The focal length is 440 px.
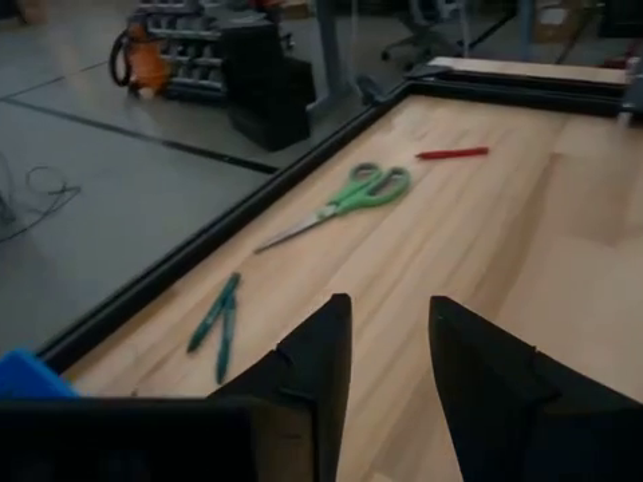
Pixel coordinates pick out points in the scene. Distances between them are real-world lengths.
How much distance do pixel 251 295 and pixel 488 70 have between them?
0.574 m

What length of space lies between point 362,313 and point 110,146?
2.971 m

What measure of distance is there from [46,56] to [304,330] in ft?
17.655

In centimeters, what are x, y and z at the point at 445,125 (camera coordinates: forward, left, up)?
(59.0, -17.2, 16.1)

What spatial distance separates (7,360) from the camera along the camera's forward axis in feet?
0.978

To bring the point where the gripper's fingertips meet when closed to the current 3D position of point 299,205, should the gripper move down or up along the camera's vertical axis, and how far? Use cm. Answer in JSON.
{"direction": "up", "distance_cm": 6.0}

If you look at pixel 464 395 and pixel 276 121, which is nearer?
pixel 464 395

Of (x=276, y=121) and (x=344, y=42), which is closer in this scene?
(x=276, y=121)

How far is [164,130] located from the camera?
9.761 feet

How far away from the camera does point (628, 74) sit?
0.583m

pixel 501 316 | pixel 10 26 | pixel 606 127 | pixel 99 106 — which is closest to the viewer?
pixel 501 316

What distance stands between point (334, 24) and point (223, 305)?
2718 mm

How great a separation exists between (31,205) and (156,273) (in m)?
2.463

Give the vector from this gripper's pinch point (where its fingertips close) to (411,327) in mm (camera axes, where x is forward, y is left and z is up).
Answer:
(223, -51, -47)

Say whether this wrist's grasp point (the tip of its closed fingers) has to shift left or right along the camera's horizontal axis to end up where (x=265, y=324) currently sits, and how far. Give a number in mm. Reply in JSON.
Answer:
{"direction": "left", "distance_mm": 64}

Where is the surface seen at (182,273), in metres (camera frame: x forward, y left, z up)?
(0.425, 0.131, -0.031)

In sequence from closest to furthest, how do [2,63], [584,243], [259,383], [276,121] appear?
[259,383]
[584,243]
[276,121]
[2,63]

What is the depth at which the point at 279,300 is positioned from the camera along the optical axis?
37.9 centimetres

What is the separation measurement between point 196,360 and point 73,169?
9.121 feet

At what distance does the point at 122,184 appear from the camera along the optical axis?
2.480 metres

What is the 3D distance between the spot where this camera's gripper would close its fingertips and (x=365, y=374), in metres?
0.211

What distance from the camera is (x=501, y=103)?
61.4 centimetres

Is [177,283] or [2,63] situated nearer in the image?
[177,283]

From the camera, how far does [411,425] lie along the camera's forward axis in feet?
0.886

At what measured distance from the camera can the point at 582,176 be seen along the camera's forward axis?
0.447 metres

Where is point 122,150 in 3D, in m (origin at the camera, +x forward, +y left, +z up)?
(2.833, 1.244, 0.569)

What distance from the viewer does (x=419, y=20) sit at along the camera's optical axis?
304.8 centimetres
